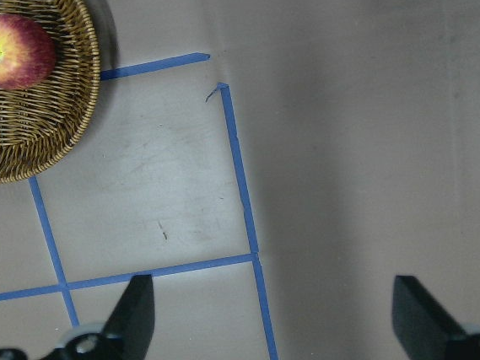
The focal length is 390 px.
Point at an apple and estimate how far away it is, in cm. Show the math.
Position in the image: (8, 50)
Opposite edges: (8, 14), (16, 88)
Apparent span = √((16 - 8)² + (88 - 14)²) = 74 px
Actual span ≈ 6.6 cm
Depth = focal length × actual span / apparent span = 390 × 6.6 / 74 = 34.8 cm
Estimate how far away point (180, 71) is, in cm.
41.8
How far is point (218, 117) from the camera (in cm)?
42.7
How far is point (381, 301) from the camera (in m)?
0.468
